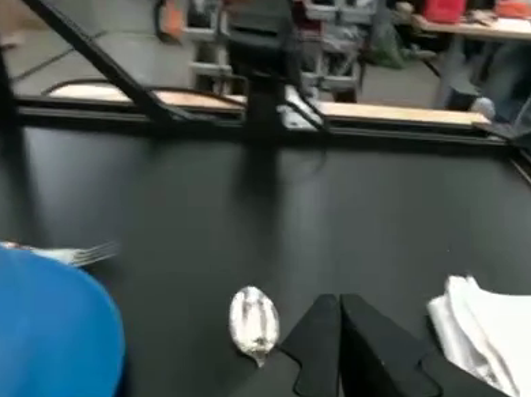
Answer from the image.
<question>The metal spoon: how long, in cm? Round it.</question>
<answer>5 centimetres</answer>
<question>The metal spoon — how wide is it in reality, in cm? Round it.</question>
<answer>4 centimetres</answer>
